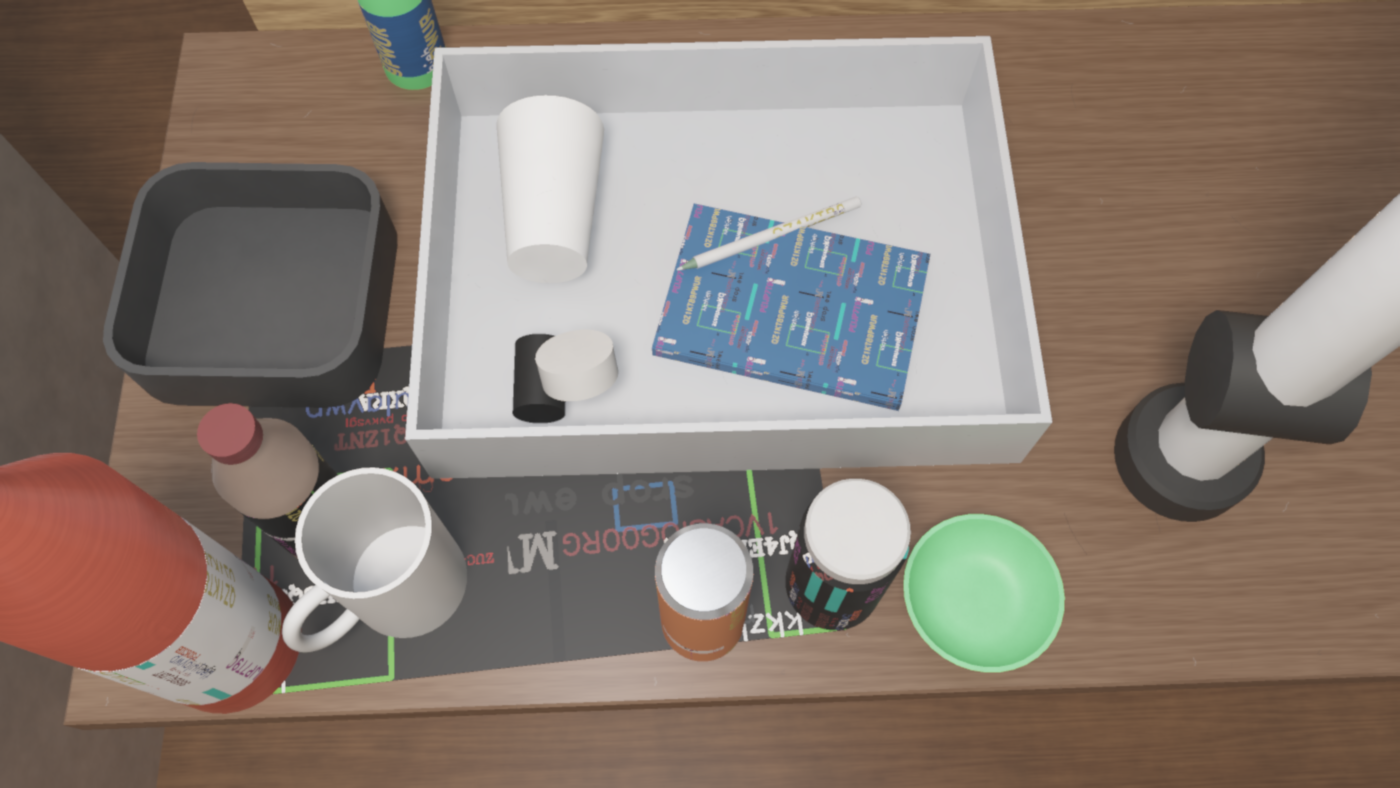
Where along the depth axis is the bottle seen at x=263, y=469, counting from the camera? Answer: About 0.628 m from the camera.
How far back from the lens is the surface at x=999, y=283? Answer: Roughly 0.803 m from the viewpoint.
How far away from the viewer does the pen seen at x=772, y=233 sit? Answer: About 0.830 m.
What's the range from the camera to the mug seen at x=370, y=553? Answer: Estimated at 0.753 m.
Now find how far the bottle seen at x=263, y=469 is from the surface at x=1166, y=670. Answer: My estimate is 0.560 m.
Distance, the pen seen at x=772, y=233 to the mug seen at x=370, y=553? Answer: roughly 0.355 m
Give an estimate of the distance between the can seen at x=703, y=590 and the surface at x=1249, y=724. Answer: My estimate is 1.022 m.
Could you check which is nearer to the camera, the can seen at x=703, y=590 or the surface at x=470, y=188? Answer: The can seen at x=703, y=590 sits closer.
